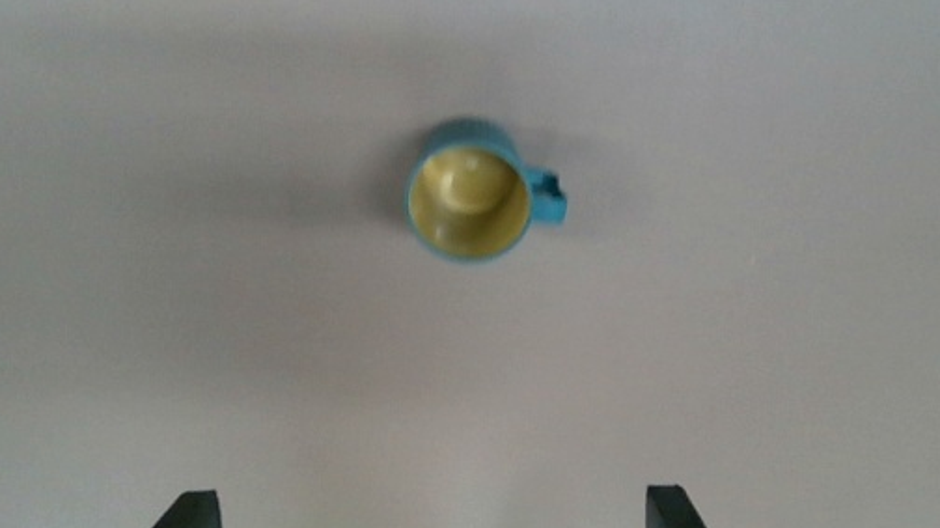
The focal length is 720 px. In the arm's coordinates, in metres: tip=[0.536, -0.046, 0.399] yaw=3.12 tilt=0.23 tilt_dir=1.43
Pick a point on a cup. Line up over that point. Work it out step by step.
Cup: pixel (474, 198)
Going straight down, the gripper lands at: (475, 148)
Offset right in the picture: about -0.002 m
Offset up in the picture: about -0.047 m
Picture right, in the arm's axes = (cos(yaw), sin(yaw)) = (cos(3.12), sin(3.12)) = (-1.000, 0.022)
Picture up, in the arm's axes = (-sin(yaw), cos(yaw)) = (-0.022, -1.000)
Move = offset right * picture right + offset up * picture up = -0.002 * (-1.000, 0.022) + (-0.047) * (-0.022, -1.000) = (0.003, 0.047) m
New position = tip + move = (0.536, -0.046) + (0.003, 0.047) = (0.539, 0.001) m
Length of the move = sqrt(0.003^2 + 0.047^2) = 0.047 m
Already lined up (within 0.02 m)? 0.047 >= 0.02, so no
